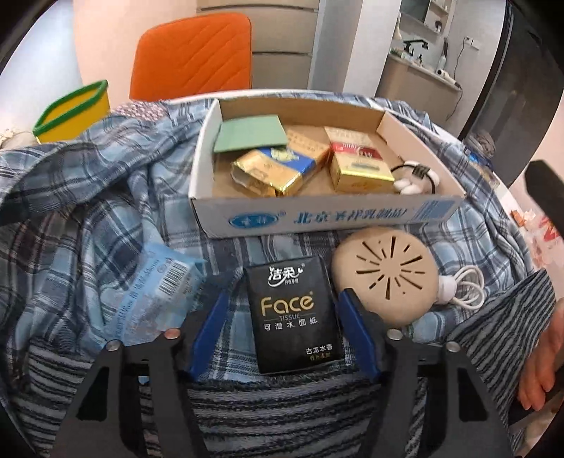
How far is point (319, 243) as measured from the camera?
164 millimetres

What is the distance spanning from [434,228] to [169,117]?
14.71 inches

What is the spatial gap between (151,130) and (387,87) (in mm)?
1419

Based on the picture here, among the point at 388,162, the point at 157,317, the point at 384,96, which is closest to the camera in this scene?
the point at 157,317

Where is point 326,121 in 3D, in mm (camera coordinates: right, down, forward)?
(63, -156, 261)

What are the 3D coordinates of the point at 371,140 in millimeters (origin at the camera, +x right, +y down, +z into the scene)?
(127, -134, 265)

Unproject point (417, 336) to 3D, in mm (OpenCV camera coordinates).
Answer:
(97, 72, 119)

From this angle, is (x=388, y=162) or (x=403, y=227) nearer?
(x=403, y=227)

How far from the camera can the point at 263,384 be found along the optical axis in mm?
81

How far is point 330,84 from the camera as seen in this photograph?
110.2cm

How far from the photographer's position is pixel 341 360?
10.0 cm

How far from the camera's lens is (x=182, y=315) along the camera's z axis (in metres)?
0.111

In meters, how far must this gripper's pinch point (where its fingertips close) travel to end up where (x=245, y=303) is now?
0.024

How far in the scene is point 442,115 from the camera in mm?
1185

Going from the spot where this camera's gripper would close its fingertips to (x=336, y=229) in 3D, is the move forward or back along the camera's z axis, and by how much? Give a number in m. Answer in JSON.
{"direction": "forward", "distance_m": 0.042}

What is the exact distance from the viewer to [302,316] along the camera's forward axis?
0.361ft

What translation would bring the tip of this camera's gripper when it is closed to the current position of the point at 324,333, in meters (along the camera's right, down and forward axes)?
(0.024, 0.017, -0.025)

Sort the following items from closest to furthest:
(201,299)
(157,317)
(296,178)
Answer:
(157,317), (201,299), (296,178)

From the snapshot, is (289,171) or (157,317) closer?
(157,317)

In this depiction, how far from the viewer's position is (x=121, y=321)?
0.083m

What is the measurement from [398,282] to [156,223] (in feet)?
0.575

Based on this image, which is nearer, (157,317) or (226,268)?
(157,317)

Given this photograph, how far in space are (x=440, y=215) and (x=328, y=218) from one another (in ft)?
0.411

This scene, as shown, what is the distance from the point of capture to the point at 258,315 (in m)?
0.112

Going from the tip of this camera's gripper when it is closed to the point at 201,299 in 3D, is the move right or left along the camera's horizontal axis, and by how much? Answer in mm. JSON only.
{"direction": "left", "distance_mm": 50}

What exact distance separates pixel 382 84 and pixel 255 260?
149.3 centimetres

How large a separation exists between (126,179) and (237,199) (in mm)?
127
